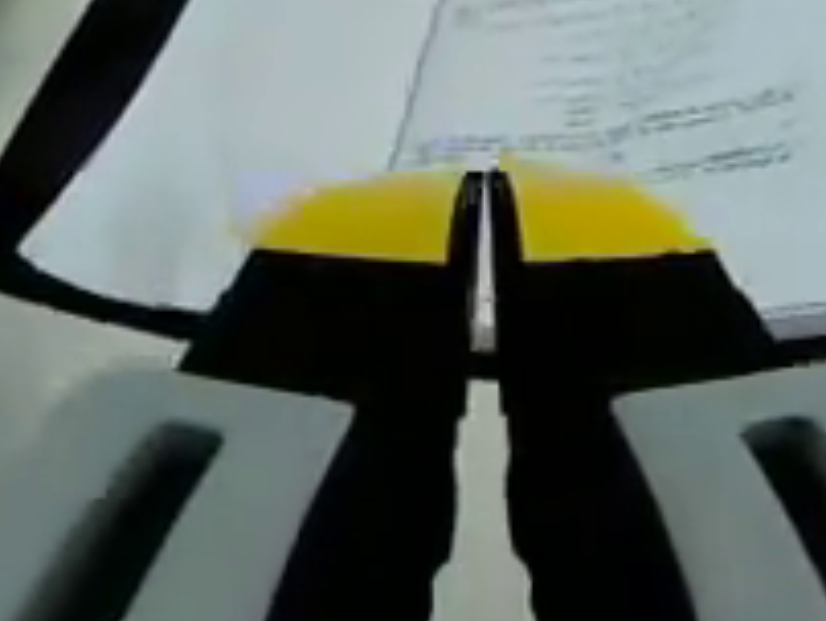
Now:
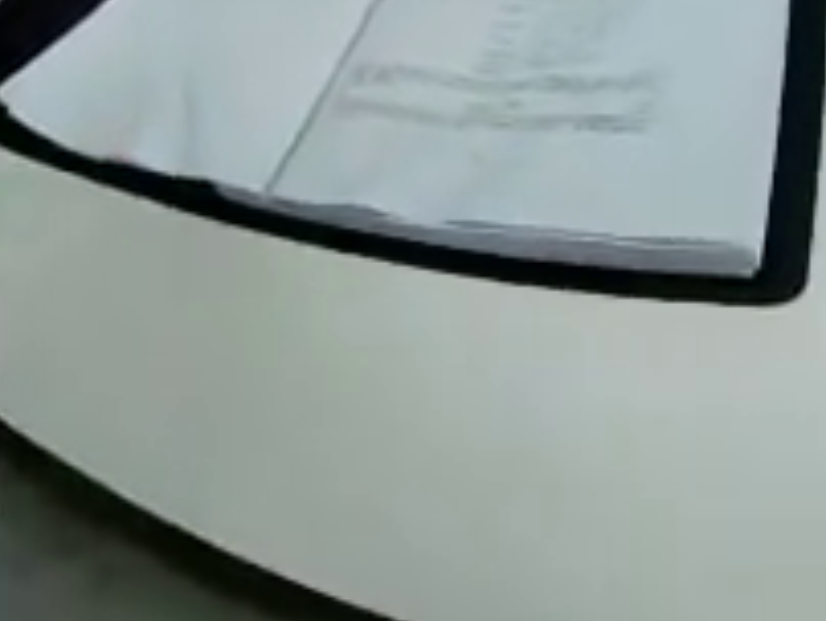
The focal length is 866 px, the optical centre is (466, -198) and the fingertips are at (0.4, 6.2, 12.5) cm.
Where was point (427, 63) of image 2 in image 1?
[501, 126]
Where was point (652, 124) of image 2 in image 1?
[795, 146]
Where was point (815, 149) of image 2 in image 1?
out of view
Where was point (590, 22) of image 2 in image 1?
[682, 34]
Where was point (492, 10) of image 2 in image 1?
[561, 43]
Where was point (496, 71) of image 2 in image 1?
[586, 120]
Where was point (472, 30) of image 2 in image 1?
[543, 74]
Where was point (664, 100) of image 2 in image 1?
[802, 112]
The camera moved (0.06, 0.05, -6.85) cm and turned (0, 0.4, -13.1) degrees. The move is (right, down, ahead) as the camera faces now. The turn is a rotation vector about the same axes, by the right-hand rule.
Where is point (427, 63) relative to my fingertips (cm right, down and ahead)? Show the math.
Same point in image 1: (501, 126)
Lens distortion: too large to triangulate
Estimated depth ≈ 34.5 cm
Right of the camera ≈ -1.6 cm
Down from the camera ≈ 10.8 cm
Offset = (right, down, depth) − fingertips = (-1.6, 10.8, 34.5) − (0.4, 6.2, 12.5) = (-2.0, 4.6, 22.0) cm
Would closing now pinch that exact spot? no
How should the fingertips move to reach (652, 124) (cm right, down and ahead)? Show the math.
Same point in image 1: (795, 146)
Lens distortion: too large to triangulate
Estimated depth ≈ 28.4 cm
Right of the camera ≈ 6.5 cm
Down from the camera ≈ 11.3 cm
Offset = (right, down, depth) − fingertips = (6.5, 11.3, 28.4) − (0.4, 6.2, 12.5) = (6.1, 5.1, 15.9) cm
Would closing now pinch that exact spot? no
